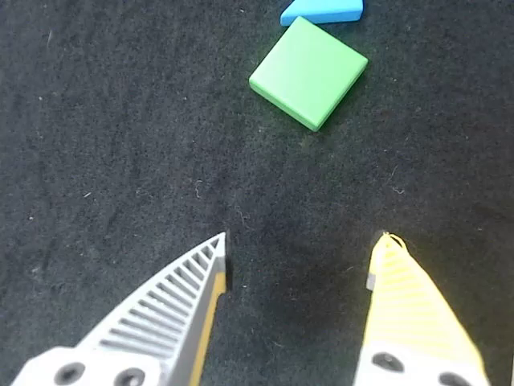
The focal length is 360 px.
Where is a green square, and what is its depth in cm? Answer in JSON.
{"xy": [309, 72], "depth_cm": 15.1}
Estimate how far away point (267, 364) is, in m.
0.143
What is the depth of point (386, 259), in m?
0.113
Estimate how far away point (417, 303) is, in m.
0.094
